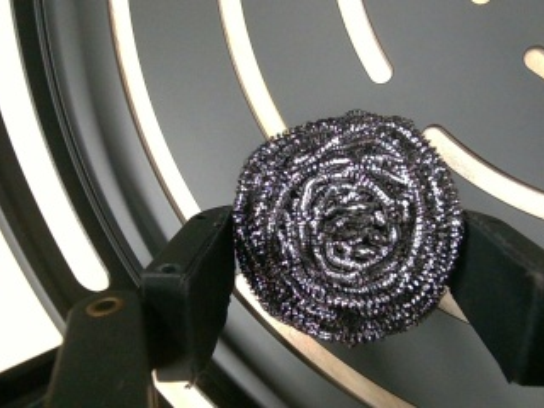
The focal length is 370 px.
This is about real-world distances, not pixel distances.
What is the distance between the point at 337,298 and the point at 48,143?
12.5 cm

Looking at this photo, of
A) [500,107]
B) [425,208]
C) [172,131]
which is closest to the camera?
[425,208]

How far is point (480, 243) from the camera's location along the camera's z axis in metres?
0.075

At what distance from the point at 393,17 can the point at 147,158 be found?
0.098m

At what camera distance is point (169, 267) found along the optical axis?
0.067 metres

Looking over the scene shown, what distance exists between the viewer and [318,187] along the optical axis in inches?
2.87

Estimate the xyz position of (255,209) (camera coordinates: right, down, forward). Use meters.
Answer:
(-0.003, 0.001, 0.078)

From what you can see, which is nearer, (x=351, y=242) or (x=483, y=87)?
(x=351, y=242)

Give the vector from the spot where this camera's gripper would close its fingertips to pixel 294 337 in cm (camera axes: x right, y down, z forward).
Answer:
(-1.1, 4.0, 1.6)

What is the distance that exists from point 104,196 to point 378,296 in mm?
107

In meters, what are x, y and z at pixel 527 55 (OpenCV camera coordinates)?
(0.083, -0.048, 0.112)

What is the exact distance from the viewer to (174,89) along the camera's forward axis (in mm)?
134

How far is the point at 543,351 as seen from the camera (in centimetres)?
6.1

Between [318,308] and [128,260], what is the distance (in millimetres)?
88

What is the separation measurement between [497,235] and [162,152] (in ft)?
0.357

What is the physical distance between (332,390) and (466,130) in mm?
99

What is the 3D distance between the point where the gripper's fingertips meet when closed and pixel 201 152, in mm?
55

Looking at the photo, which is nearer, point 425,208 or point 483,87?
point 425,208

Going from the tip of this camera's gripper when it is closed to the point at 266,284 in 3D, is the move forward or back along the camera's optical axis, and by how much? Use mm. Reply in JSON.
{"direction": "back", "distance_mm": 33}

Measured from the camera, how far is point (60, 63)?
141mm

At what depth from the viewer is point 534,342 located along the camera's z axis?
0.060 m

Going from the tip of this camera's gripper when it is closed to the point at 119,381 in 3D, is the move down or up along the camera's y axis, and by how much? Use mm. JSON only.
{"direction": "down", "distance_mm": 17}

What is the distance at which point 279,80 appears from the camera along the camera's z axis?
0.127m

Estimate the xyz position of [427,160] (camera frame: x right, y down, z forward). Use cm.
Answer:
(3.1, -0.9, 7.1)

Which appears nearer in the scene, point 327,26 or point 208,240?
point 208,240

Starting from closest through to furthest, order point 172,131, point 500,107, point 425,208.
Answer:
point 425,208
point 500,107
point 172,131

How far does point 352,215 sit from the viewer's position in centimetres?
7.1
